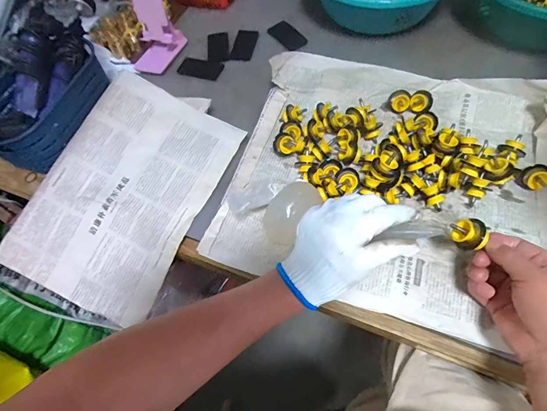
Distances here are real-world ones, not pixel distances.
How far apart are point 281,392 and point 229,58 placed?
0.822m

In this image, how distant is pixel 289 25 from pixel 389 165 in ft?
1.325

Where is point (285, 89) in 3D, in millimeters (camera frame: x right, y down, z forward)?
(19, -188, 537)

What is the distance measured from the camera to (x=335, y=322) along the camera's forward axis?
3.030 ft

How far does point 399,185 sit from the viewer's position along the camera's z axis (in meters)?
0.441

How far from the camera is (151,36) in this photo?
2.139 ft

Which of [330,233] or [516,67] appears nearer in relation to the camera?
[330,233]

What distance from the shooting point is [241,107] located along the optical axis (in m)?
0.562

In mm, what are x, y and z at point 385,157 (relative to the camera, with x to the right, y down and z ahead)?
(144, -61, 424)

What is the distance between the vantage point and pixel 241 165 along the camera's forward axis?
0.493 m

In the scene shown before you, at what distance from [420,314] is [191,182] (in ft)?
1.126

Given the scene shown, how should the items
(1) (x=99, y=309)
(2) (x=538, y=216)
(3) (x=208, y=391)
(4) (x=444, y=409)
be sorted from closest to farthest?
1. (4) (x=444, y=409)
2. (2) (x=538, y=216)
3. (1) (x=99, y=309)
4. (3) (x=208, y=391)

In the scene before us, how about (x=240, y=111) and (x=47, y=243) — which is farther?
(x=240, y=111)

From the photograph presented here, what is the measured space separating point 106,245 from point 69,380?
8.86 inches

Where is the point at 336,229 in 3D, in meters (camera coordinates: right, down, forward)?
(0.064, 0.025, 0.336)

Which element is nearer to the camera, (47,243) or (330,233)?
(330,233)

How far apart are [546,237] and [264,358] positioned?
29.32 inches

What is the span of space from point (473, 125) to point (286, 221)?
0.331m

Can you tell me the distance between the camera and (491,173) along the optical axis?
41.8 cm

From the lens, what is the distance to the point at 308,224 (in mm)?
367

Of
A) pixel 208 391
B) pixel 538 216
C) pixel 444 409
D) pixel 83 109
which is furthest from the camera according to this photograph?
pixel 208 391

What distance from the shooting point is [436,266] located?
15.57 inches

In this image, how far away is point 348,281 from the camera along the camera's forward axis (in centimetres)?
34.7
